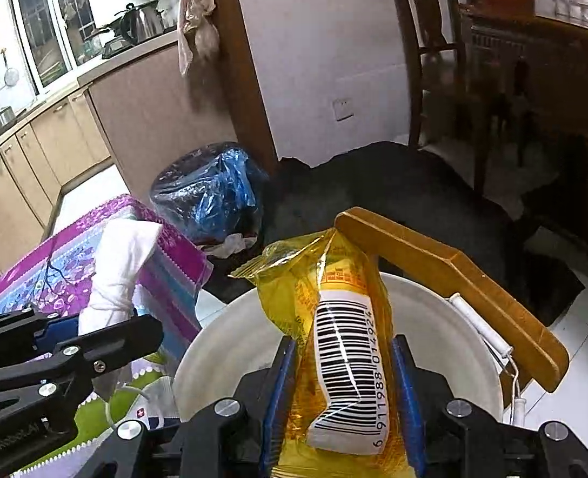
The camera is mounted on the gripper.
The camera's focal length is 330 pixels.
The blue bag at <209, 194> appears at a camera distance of 39.4in.
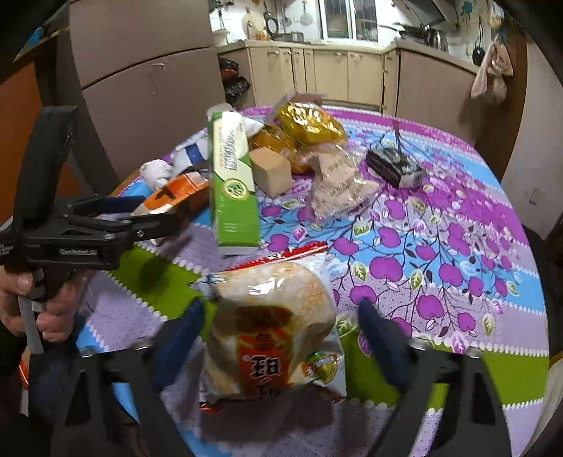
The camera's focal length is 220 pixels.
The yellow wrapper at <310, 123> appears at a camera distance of 7.3in.
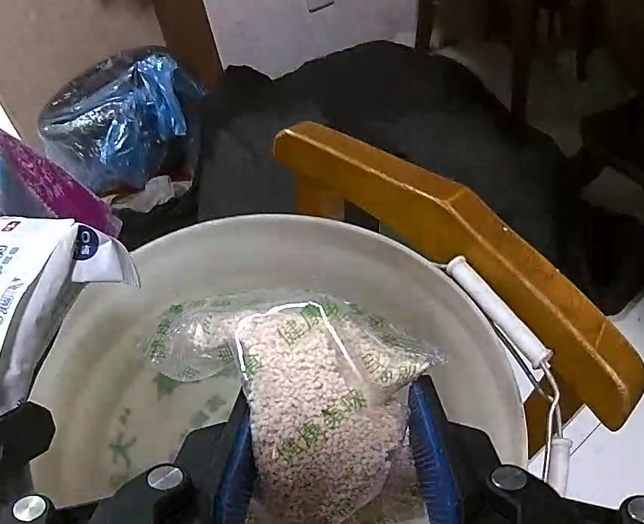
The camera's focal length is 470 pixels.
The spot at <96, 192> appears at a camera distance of 36.8in.
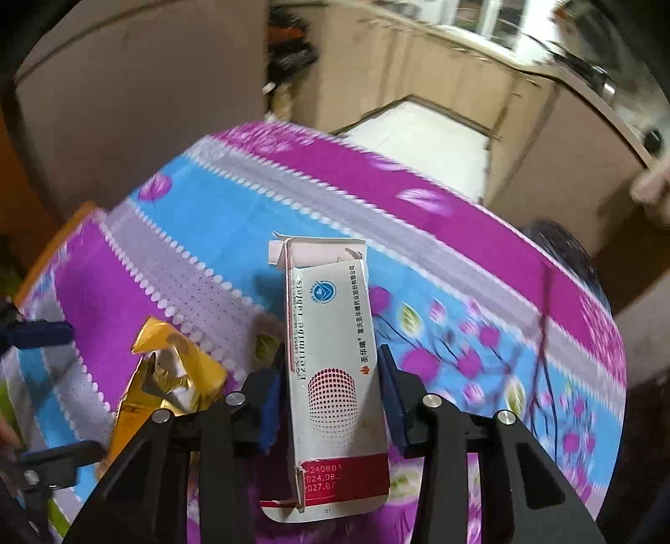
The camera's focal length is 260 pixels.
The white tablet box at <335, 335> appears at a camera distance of 4.3in.
